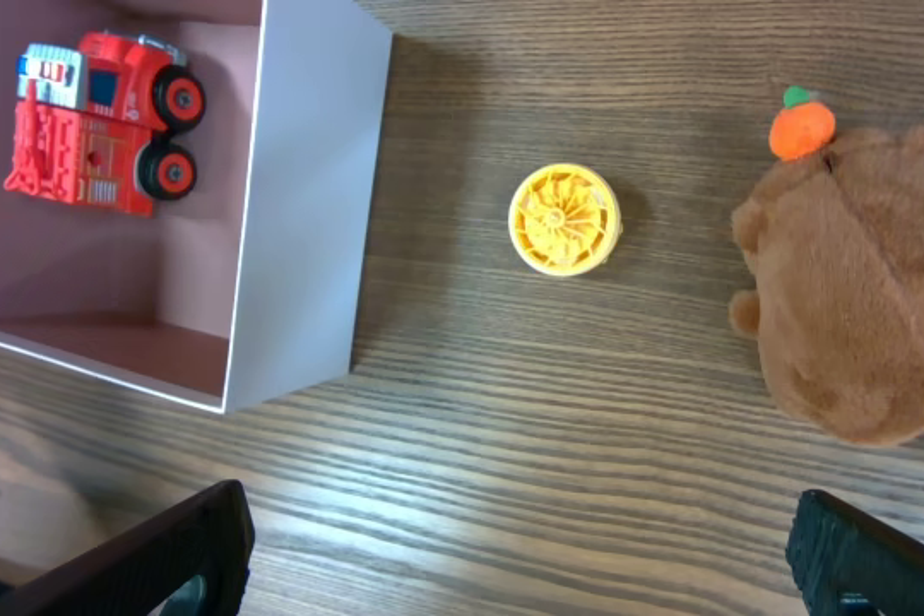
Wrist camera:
Question: If someone viewed this photo upside down, would the red toy truck look lower than the brown plush toy to them?
Answer: yes

Question: If this photo were flipped vertically, top to bottom, would the red toy truck be on the right or left side of the brown plush toy?
Answer: left

Question: Slicing the image top to bottom at a point between the red toy truck and the brown plush toy, would the red toy truck be in the left or right half?
Answer: left

Question: If a fog effect that thickens with distance were added to this image, which of the brown plush toy or the red toy truck would stay more clearly visible?
Answer: the brown plush toy

Question: To make 'the red toy truck is ___ the camera than the brown plush toy' false, which would you put in the blank, closer to or farther from?
Answer: closer to

Question: In a y-up frame laid over the photo, is the y component of the offset vector from the brown plush toy toward the red toy truck negative or positive?
Answer: positive

